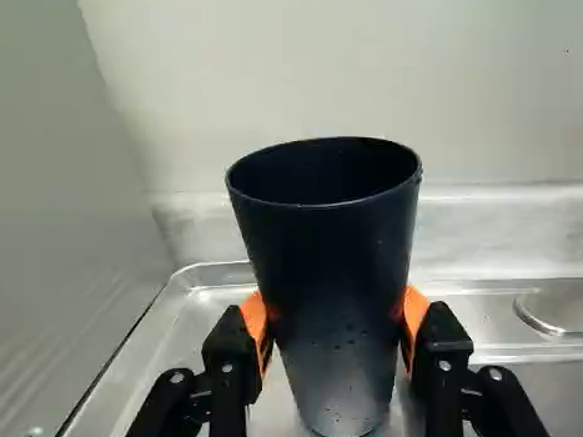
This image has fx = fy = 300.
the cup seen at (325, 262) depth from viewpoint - 0.100 metres.
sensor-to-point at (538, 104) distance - 0.274 metres.
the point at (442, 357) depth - 0.110 metres.
